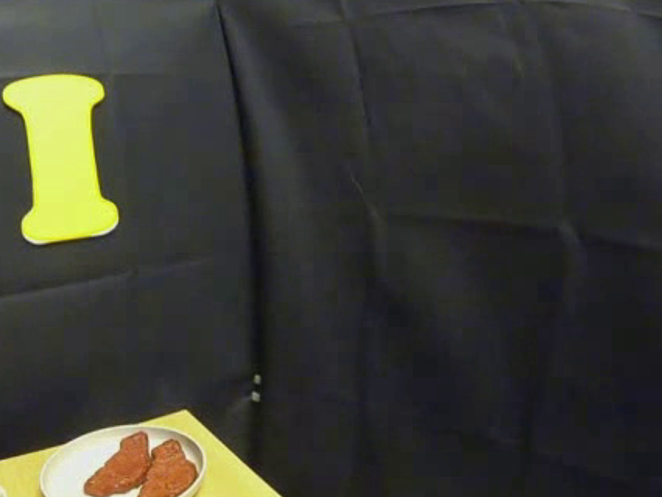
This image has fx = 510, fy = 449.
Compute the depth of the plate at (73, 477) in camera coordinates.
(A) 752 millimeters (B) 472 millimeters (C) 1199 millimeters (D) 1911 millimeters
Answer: (B) 472 millimeters
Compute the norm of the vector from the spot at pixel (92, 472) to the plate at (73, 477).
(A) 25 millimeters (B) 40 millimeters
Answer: (A) 25 millimeters
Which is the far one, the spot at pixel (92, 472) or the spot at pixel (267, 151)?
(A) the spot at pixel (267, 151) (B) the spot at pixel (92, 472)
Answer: (A) the spot at pixel (267, 151)
